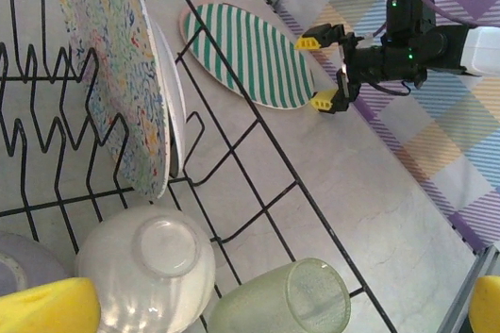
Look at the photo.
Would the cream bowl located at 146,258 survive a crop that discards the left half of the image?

no

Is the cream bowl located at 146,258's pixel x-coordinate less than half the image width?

yes

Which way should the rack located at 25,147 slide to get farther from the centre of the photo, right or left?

left

